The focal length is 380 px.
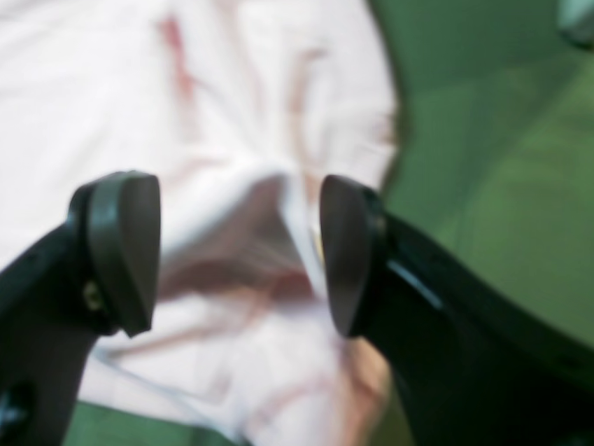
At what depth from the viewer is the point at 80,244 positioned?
0.075m

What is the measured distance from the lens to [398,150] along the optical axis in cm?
25.8

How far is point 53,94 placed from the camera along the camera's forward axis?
24.4cm

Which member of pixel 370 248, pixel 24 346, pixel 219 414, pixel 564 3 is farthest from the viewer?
pixel 564 3

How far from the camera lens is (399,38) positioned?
26.7cm

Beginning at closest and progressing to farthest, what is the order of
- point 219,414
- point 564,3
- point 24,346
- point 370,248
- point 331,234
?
point 24,346, point 370,248, point 331,234, point 219,414, point 564,3

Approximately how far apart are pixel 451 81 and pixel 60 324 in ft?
0.875

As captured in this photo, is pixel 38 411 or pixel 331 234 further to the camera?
pixel 331 234

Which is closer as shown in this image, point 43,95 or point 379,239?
point 379,239

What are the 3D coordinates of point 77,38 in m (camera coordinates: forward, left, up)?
(0.250, 0.153, 0.129)

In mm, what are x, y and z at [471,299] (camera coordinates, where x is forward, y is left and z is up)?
(70, -29, -13)

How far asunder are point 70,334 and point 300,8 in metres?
0.256

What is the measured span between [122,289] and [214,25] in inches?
9.04

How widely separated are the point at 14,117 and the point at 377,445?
317 millimetres

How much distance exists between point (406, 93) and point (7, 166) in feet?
0.889

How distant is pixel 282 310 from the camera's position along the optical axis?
0.231 meters

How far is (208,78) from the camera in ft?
0.835

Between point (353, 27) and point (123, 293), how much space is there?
9.66 inches

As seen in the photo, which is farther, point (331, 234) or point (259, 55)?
point (259, 55)

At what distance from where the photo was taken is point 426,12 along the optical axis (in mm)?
270

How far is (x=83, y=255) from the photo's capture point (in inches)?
2.96

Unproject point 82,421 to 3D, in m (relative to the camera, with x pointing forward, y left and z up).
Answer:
(0.225, 0.137, -0.128)

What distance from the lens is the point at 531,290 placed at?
0.252m
